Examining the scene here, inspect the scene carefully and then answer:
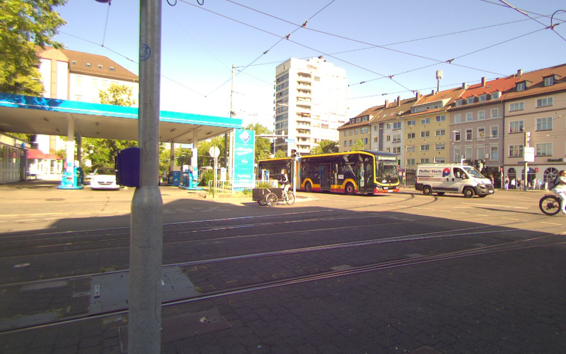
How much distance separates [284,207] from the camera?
13035mm

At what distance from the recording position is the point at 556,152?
4762 cm

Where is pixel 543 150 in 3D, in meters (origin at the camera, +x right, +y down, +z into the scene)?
(40.19, -3.84, 49.20)

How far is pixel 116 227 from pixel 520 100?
62.5 metres

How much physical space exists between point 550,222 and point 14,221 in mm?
15294

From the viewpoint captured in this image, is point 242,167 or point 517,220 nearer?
point 517,220

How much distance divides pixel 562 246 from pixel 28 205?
16868 mm

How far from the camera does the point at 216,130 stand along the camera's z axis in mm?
27852

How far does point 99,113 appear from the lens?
1991 cm

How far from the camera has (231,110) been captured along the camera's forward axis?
1271 inches

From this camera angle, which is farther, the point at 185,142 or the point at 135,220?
the point at 185,142

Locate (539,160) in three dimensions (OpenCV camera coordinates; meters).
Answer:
(39.82, -2.50, 49.49)

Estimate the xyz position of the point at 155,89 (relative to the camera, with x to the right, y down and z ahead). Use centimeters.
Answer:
(-67, -44, 171)

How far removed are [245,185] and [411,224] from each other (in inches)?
494

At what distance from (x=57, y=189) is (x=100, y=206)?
726cm

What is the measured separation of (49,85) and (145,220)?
52.0 m

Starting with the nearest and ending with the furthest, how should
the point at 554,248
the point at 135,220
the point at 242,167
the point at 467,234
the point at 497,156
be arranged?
the point at 554,248
the point at 467,234
the point at 135,220
the point at 242,167
the point at 497,156

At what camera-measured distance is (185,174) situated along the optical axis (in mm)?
26235

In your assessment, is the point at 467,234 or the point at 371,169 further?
the point at 371,169

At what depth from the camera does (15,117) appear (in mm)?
22503

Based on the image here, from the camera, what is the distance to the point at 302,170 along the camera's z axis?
29188mm

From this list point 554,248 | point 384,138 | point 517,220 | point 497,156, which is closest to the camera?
point 554,248

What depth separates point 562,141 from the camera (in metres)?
47.0
